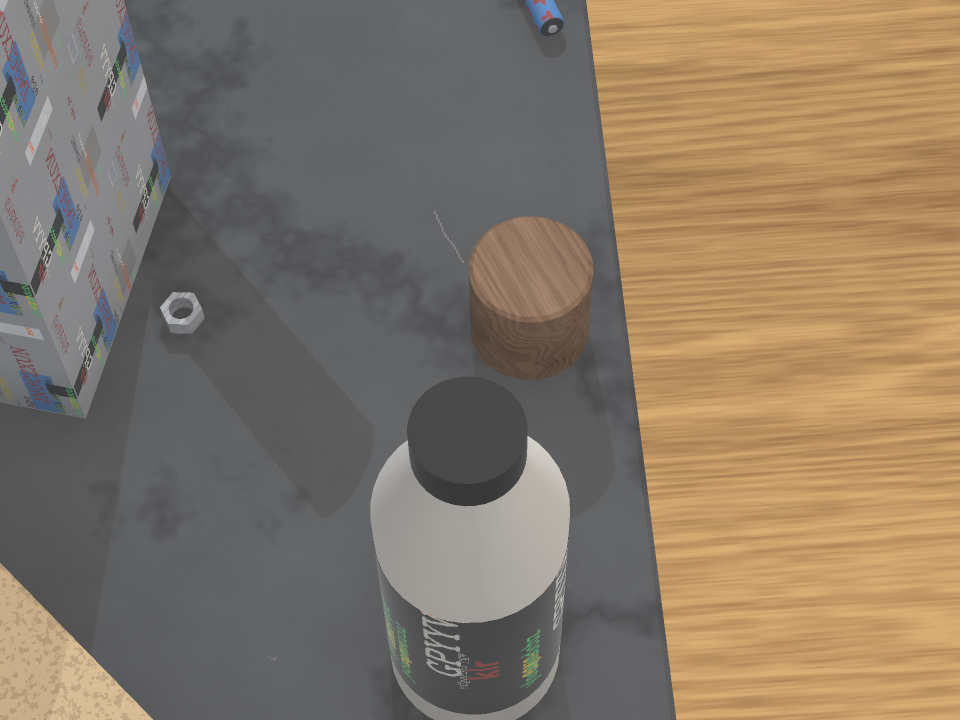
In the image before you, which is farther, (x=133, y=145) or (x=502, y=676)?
(x=133, y=145)

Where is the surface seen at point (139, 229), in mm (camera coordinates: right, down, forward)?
(-120, -46, 669)

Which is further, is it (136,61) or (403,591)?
(136,61)

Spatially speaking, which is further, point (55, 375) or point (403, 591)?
point (55, 375)

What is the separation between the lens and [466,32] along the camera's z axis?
0.728m

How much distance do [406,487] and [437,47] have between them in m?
0.278

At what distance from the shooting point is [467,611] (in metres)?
0.506

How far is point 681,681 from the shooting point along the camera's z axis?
144.1cm

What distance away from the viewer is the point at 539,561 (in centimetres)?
50.1

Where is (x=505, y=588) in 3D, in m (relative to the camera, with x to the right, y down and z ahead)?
(0.007, 0.060, 0.500)

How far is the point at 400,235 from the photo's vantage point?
0.683 metres

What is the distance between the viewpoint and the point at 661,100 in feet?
5.593

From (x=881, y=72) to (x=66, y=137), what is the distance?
1.253 metres

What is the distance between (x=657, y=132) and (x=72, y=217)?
1138 mm

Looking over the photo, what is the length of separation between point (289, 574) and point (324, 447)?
0.047 meters

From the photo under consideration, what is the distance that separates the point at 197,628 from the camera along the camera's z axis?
61.2cm

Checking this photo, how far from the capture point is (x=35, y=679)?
57.1 centimetres
